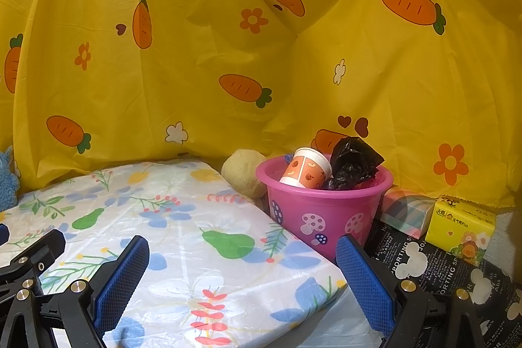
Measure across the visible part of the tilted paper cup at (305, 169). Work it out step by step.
True span ≈ 6.3 cm
Edges: (290, 161), (325, 181)
Apparent span = sqrt((325 - 290)^2 + (181 - 161)^2) = 40 px
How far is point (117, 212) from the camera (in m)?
0.398
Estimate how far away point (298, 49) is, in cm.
61.5
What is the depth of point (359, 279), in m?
0.081
